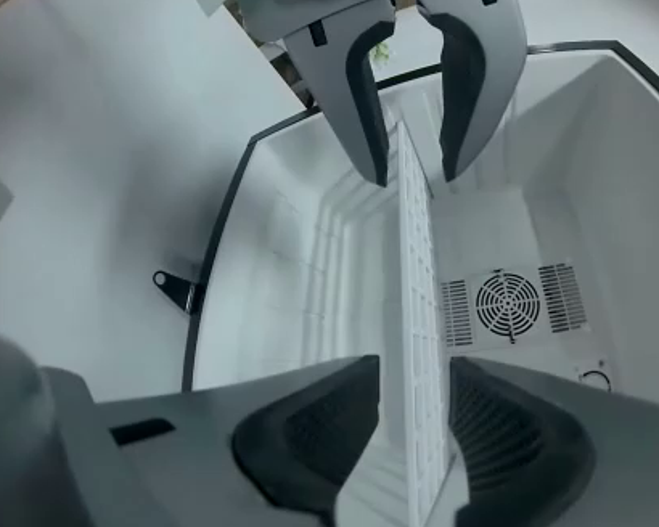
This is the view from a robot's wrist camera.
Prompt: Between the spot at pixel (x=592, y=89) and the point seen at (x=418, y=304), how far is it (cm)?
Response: 29.3

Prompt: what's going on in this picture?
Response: dark-padded gripper fingers are positioned over an open white fridge-like compartment with a white slatted divider and a round fan grille inside.

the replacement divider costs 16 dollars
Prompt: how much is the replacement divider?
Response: it costs 16 dollars.

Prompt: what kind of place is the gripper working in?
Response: it's at the open white interior of what looks like a fridge or cooler.

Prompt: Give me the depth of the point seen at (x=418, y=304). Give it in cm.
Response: 19.8

